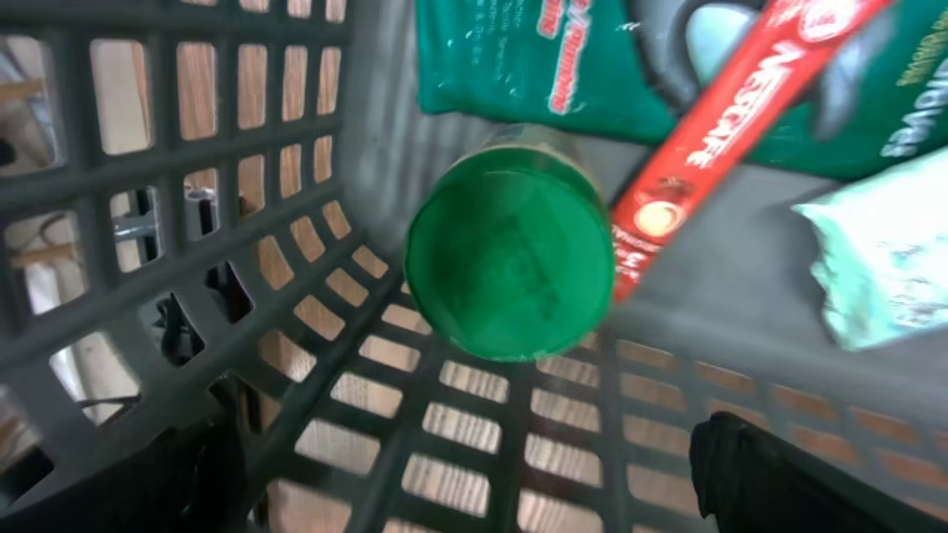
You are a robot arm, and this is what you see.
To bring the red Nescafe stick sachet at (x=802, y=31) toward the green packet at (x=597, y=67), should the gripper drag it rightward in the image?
no
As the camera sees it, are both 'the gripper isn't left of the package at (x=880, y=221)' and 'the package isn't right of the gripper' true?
no
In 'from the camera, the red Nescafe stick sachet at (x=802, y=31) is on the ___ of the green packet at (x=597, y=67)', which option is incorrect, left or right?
left
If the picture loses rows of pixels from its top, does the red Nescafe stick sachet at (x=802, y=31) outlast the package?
no
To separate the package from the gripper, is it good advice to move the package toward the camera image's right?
yes
